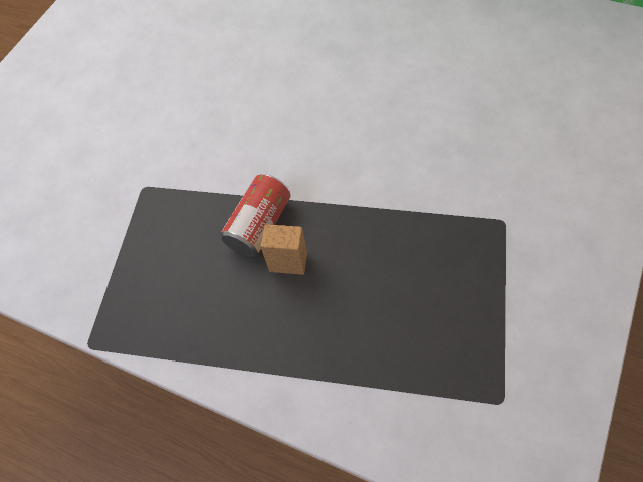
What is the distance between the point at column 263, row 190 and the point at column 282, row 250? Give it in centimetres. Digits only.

12.0

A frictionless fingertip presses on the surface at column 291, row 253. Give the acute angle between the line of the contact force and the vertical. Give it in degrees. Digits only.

88

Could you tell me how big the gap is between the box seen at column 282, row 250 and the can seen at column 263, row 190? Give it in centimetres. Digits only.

1.0

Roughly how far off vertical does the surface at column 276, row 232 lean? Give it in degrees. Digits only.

90

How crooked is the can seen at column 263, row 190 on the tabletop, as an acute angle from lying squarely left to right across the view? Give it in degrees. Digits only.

65

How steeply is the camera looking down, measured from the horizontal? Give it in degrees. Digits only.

62

